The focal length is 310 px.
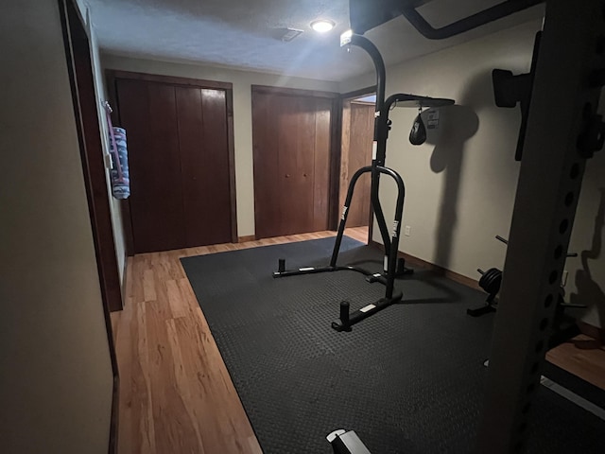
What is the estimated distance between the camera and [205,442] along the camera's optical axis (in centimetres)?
134

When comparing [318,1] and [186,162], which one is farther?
[186,162]

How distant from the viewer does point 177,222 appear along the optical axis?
389 cm

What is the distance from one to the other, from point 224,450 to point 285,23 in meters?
2.69

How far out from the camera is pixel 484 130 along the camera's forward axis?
8.80 ft

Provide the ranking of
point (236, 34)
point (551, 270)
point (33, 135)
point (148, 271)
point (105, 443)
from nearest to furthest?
point (551, 270), point (33, 135), point (105, 443), point (236, 34), point (148, 271)

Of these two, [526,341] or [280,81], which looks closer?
[526,341]

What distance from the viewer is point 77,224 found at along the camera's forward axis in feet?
3.82

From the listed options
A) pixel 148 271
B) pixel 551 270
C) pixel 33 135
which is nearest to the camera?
pixel 551 270

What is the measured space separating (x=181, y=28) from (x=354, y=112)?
2972 mm

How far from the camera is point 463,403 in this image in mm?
1545

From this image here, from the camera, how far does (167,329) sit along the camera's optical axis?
2.16 metres

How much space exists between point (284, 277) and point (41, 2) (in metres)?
2.49

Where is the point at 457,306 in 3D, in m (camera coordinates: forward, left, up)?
(2.52, -1.24, -0.64)

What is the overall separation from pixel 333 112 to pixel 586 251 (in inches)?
132

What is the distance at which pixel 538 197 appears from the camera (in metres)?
0.62

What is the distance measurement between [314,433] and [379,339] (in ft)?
2.81

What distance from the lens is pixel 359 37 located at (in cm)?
235

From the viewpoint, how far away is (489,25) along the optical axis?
2.35 m

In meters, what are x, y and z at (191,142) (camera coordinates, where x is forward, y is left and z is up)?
(3.75, 1.33, 1.01)

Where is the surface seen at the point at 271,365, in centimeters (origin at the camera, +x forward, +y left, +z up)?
(181, 18, -80)

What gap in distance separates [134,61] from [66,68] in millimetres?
2493
